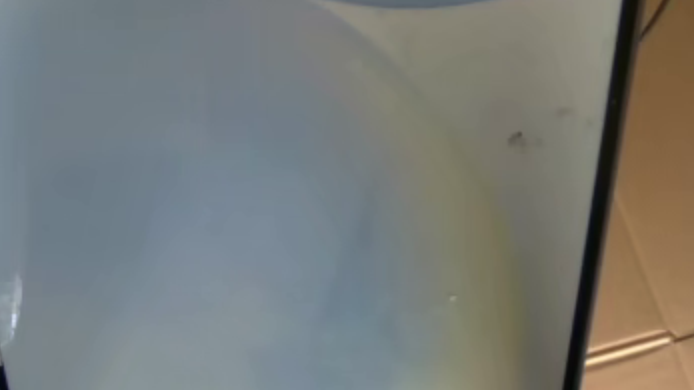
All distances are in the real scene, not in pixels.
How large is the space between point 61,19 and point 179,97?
14 millimetres

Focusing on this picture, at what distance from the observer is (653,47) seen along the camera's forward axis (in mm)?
836

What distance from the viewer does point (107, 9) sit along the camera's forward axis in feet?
0.215

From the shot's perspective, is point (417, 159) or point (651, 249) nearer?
point (417, 159)

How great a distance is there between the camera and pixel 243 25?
6.7 cm

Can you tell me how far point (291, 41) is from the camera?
0.224 ft

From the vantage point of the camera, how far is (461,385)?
3.15 inches

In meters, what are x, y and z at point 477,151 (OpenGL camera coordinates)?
(0.014, 0.005, -0.073)

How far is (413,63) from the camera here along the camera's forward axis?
0.230 ft

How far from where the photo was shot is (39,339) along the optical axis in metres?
0.074

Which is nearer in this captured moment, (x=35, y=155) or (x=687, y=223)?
(x=35, y=155)

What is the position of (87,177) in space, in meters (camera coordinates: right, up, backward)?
(-0.029, 0.002, -0.070)

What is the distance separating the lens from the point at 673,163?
83.3 cm

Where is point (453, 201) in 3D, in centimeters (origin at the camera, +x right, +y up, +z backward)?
(1.2, -0.1, -7.4)

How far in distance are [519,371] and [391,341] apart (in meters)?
0.017

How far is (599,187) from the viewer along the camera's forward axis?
0.076 meters

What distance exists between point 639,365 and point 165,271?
89.2cm

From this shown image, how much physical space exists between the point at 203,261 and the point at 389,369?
2.6 cm

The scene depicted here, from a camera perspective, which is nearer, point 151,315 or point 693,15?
point 151,315

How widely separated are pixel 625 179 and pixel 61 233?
0.865 m

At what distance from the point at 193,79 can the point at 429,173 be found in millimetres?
27
